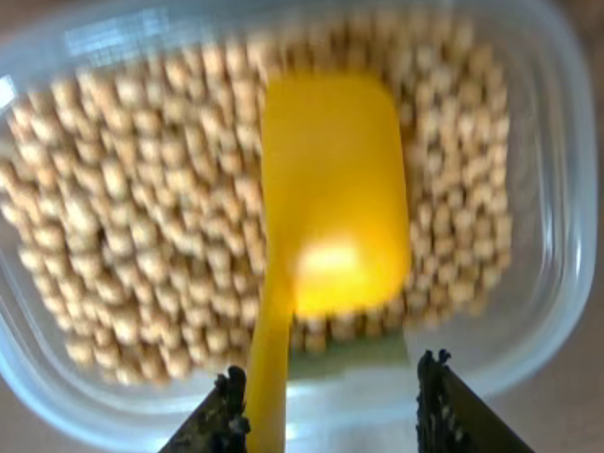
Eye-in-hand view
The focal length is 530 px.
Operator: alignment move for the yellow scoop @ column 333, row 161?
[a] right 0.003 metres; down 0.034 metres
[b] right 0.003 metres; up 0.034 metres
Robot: b
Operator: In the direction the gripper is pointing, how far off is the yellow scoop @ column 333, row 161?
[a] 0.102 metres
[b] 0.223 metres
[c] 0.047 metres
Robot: c
